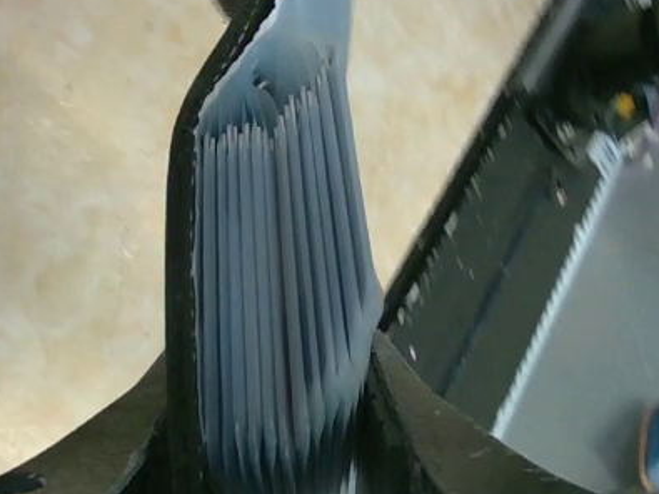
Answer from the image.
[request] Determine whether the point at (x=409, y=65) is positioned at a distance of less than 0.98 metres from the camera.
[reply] yes
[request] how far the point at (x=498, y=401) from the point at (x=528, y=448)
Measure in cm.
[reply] ~4.8 centimetres
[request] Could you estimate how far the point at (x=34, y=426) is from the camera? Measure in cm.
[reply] ~33.7 centimetres
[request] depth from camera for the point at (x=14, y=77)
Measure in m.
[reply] ~0.347 metres
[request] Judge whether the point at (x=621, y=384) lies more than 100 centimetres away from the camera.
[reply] no
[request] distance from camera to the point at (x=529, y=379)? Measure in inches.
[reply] ~21.4 inches
